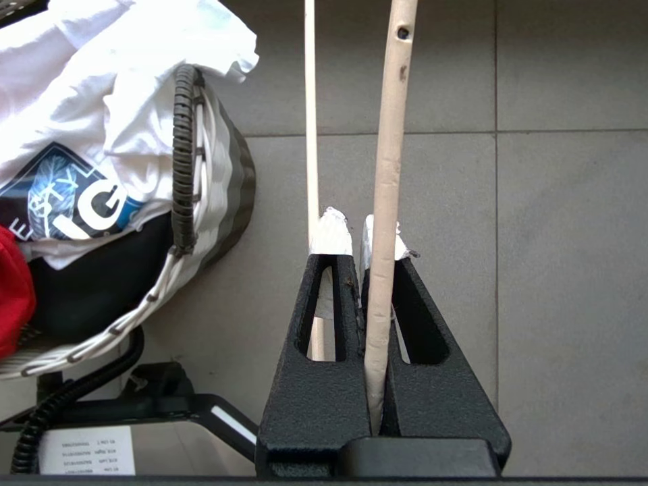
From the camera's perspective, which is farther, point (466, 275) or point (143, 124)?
point (466, 275)

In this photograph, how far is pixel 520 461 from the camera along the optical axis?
673mm

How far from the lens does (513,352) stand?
0.674 m

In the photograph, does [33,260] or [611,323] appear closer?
[33,260]

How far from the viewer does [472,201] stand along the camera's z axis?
67.0cm

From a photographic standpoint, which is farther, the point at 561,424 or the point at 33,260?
the point at 561,424

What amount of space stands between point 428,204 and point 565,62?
290mm

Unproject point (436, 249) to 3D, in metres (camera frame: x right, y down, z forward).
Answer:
(0.172, 0.010, 0.673)

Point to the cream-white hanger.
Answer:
[387,169]

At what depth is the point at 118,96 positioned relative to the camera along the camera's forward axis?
321mm

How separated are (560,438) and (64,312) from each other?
2.312ft

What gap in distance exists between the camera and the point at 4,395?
0.698 m

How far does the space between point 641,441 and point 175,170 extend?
79.3 cm

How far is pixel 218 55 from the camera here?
12.58 inches

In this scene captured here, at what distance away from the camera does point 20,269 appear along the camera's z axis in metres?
0.342

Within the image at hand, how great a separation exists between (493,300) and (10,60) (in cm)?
64.7

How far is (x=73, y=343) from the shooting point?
37.8cm

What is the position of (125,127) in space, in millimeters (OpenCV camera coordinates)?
(-143, -83, 315)
